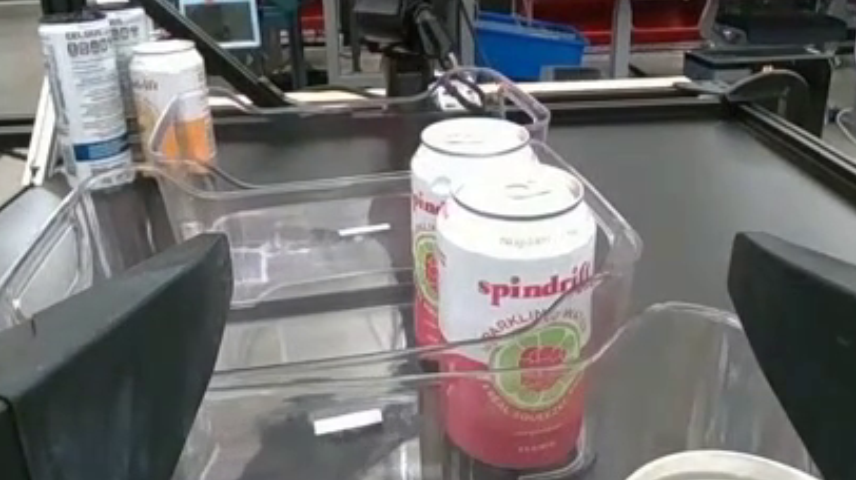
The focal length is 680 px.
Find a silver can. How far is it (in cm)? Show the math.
Location: (74, 32)
Edge pixels: (71, 15), (101, 170)
Span in pixels = sqrt((101 - 71)**2 + (170 - 15)**2) = 158 px
Actual span ~ 13.2 cm
Distance = focal length * actual span / span in pixels = 680 * 13.2 / 158 = 56.8 cm
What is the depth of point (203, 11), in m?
2.29
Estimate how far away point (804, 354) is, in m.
0.09
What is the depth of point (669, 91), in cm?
81.9
